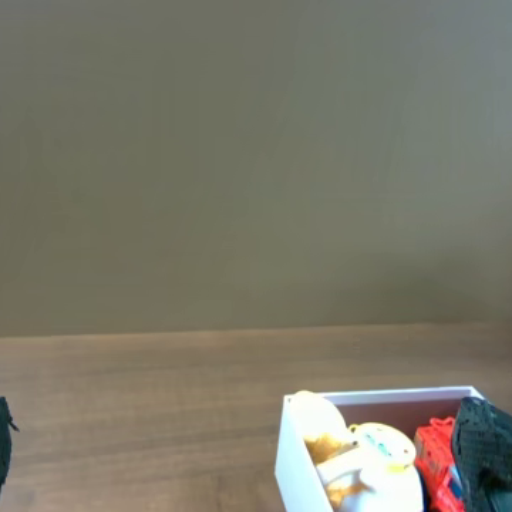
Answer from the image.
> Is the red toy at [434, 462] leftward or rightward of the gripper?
Right
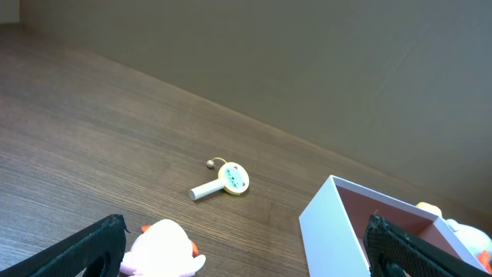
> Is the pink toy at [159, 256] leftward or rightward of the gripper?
Left
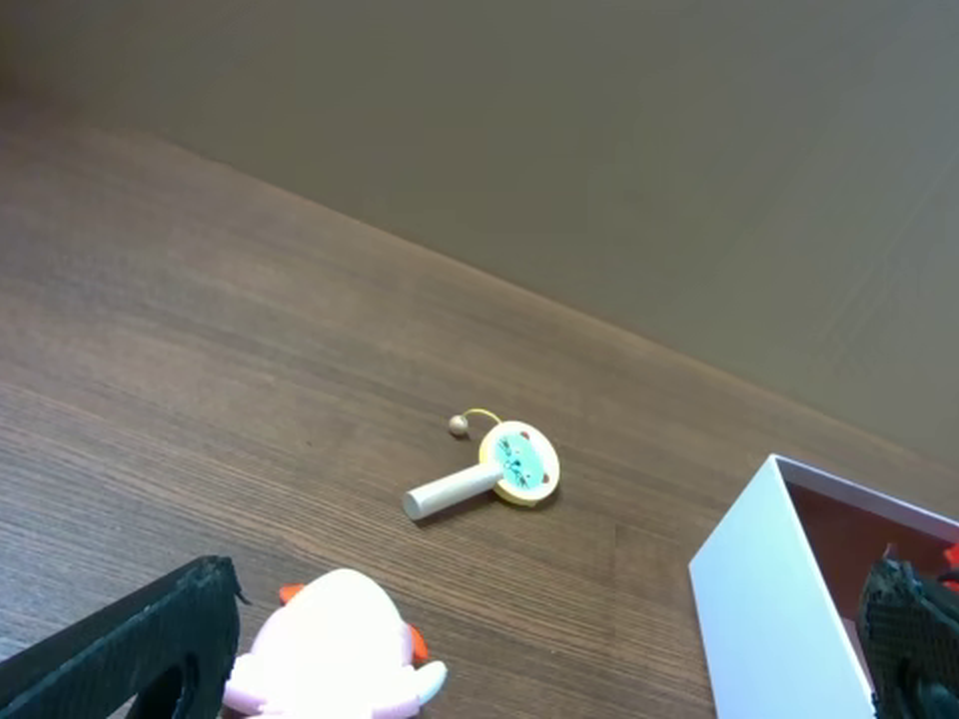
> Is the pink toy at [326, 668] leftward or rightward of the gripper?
Left
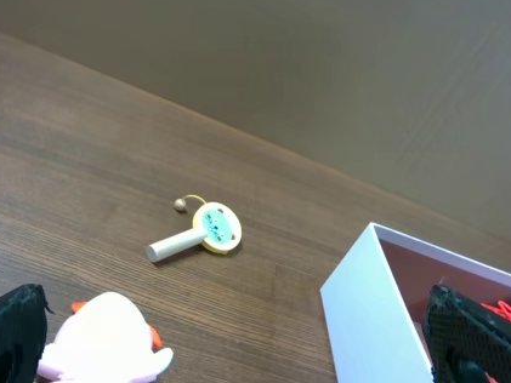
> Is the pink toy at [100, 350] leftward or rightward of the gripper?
Left
